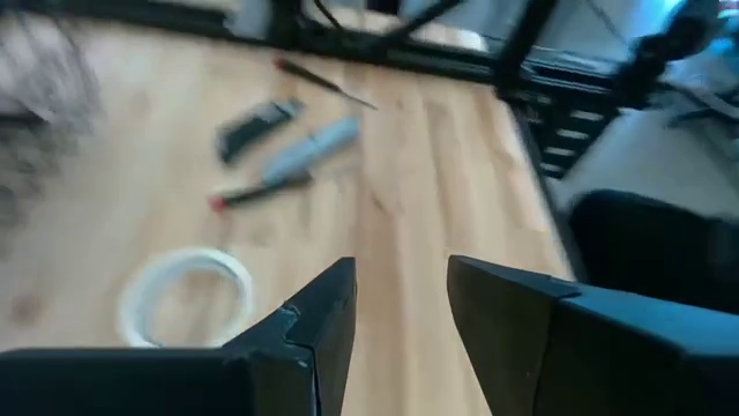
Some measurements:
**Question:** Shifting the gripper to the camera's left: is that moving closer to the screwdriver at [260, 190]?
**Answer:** Yes.

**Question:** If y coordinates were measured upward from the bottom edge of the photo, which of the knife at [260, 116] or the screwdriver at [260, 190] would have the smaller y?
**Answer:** The screwdriver.

